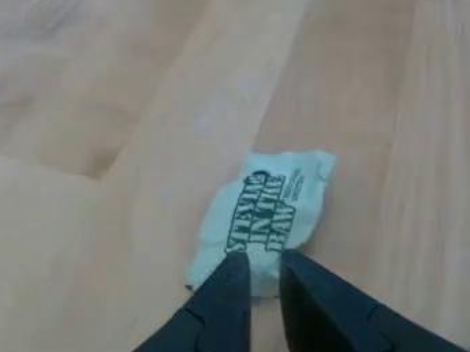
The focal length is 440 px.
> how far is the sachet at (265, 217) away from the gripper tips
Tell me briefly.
Measured from the fingertips, the sachet at (265, 217) is 1.1 in away.
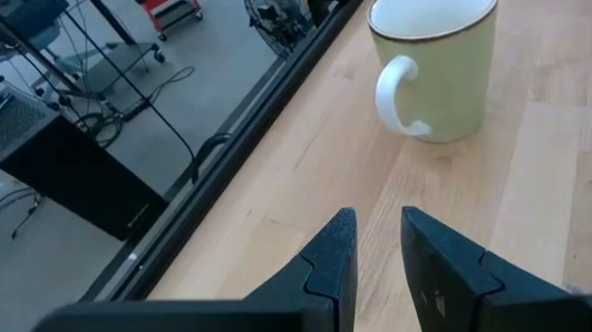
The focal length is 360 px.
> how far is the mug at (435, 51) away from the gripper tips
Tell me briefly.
Measured from the fingertips, the mug at (435, 51) is 6.7 in away.
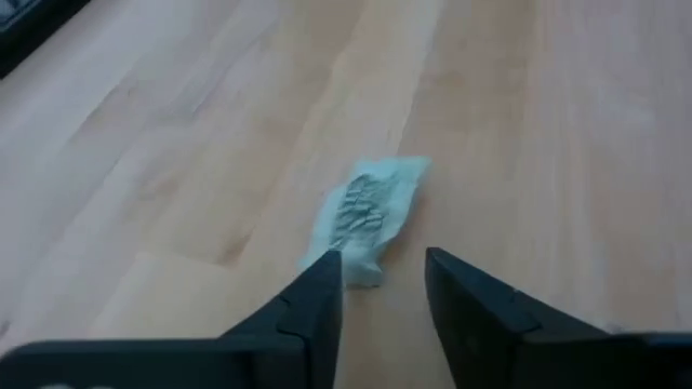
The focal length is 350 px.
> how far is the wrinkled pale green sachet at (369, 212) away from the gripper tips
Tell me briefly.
Measured from the fingertips, the wrinkled pale green sachet at (369, 212) is 0.8 in away.
